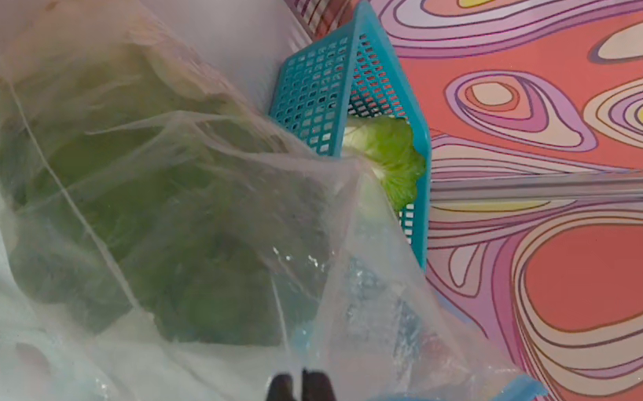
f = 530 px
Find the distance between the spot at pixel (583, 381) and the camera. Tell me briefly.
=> 85.2 centimetres, roughly.
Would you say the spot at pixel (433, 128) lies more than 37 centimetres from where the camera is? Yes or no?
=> yes
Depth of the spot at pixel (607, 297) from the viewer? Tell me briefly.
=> Looks like 87.8 centimetres.
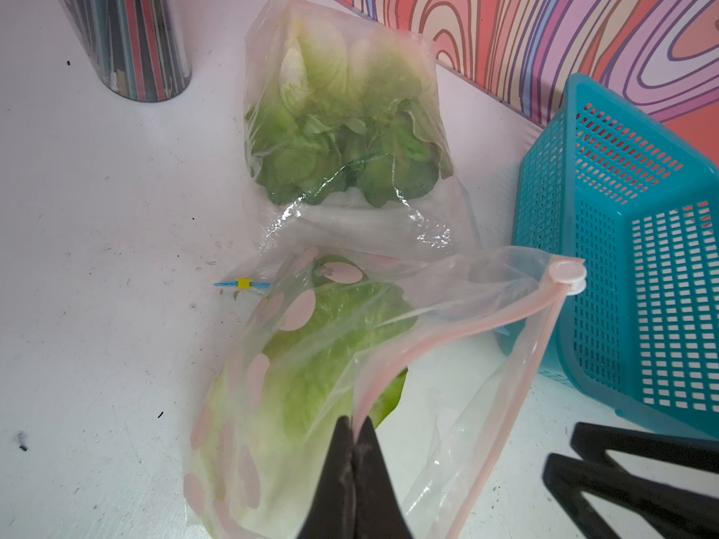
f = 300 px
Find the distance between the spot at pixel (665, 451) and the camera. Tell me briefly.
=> 15.1 centimetres, roughly.
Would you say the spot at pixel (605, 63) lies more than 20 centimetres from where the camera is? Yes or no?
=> yes
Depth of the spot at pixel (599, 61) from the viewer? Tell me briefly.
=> Looks like 43.3 centimetres.
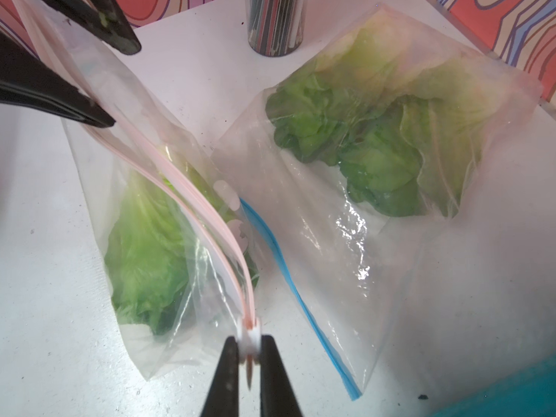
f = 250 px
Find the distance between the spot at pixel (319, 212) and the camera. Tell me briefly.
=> 29.2 centimetres, roughly.
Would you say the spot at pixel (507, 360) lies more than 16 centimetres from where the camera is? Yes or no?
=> yes
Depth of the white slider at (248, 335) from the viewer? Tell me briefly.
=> Looks like 9.0 centimetres.
